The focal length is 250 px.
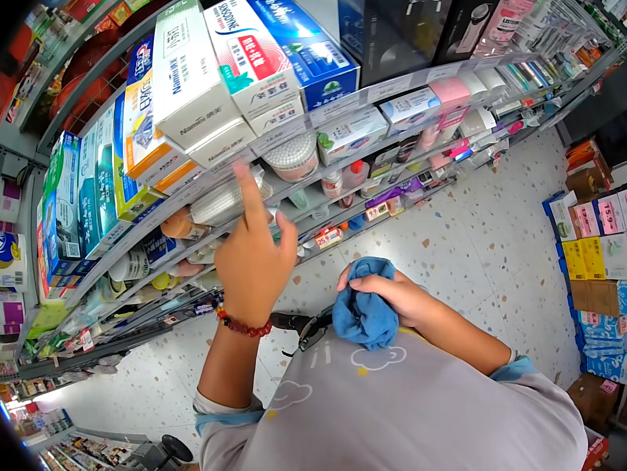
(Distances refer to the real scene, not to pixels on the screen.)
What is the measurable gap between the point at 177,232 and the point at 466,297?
151.0 cm

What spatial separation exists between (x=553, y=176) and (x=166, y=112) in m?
2.299

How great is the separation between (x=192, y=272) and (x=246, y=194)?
374 mm

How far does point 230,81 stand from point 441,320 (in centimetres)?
35.7

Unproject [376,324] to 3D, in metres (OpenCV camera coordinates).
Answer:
(0.074, 0.107, 0.275)

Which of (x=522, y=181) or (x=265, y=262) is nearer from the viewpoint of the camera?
(x=265, y=262)

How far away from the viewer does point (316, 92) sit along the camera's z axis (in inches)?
7.32

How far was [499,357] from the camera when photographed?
0.268 meters

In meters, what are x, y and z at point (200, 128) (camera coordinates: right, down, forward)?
(-0.090, -0.082, 0.165)

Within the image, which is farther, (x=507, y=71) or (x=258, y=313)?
(x=507, y=71)

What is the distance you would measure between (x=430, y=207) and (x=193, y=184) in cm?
140.5

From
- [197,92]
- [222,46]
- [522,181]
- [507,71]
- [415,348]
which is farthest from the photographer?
[522,181]

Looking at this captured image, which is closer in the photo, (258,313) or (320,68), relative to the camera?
(320,68)

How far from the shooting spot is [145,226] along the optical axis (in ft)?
0.745

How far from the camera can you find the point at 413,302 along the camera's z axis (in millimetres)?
292

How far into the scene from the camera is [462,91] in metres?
0.293

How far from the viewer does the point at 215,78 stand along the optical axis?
0.133 m

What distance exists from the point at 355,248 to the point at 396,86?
120.0 cm

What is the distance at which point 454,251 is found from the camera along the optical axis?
130.6cm

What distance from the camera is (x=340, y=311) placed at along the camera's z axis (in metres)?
0.320

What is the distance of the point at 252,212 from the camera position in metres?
0.252

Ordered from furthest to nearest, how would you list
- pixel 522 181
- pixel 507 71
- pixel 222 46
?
pixel 522 181 > pixel 507 71 > pixel 222 46

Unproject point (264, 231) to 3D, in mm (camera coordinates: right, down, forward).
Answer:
(-54, -5, 266)
